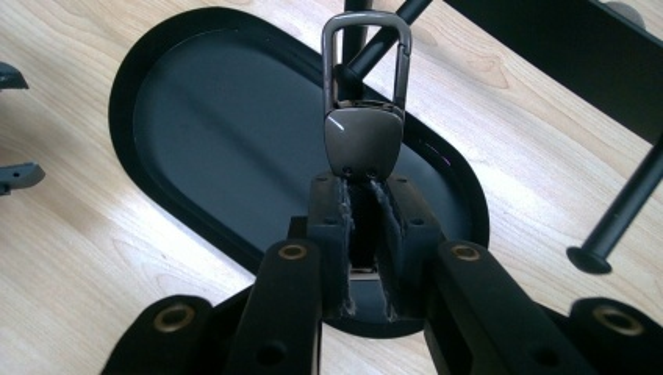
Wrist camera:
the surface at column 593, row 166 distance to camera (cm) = 26.7
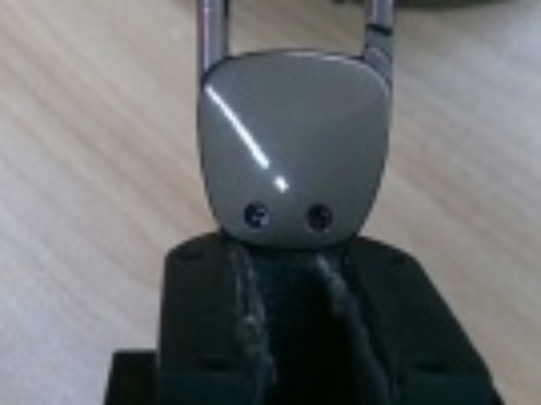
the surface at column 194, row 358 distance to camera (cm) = 7.9
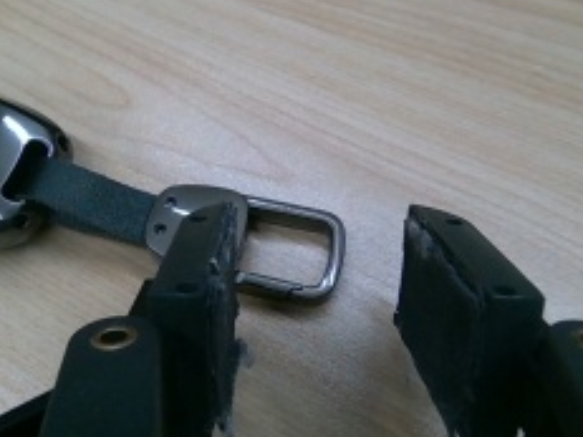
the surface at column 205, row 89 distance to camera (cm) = 14.7
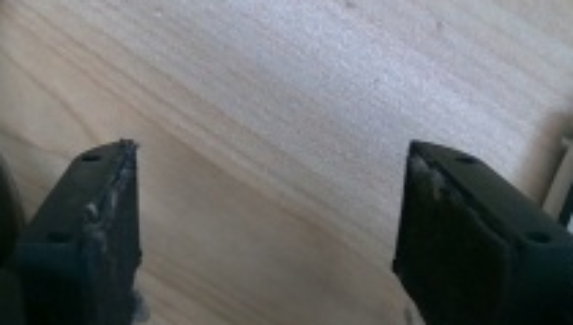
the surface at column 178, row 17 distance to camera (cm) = 12.0
